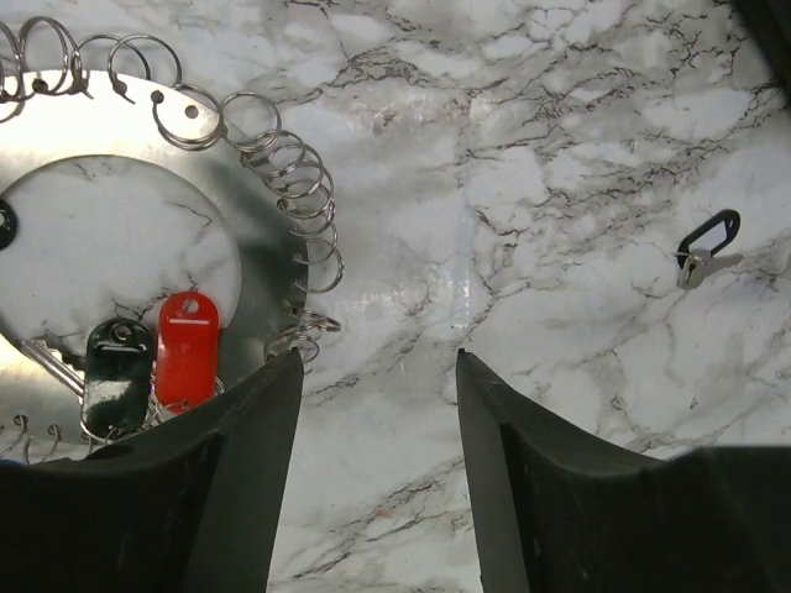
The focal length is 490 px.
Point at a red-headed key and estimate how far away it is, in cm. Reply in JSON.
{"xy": [188, 315], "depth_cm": 19.0}
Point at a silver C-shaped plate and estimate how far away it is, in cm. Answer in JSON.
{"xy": [67, 126], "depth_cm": 16.0}
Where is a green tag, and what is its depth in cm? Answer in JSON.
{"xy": [119, 357], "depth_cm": 18.1}
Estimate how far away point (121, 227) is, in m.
0.177
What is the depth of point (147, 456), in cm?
6.9
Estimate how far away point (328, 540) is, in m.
0.247
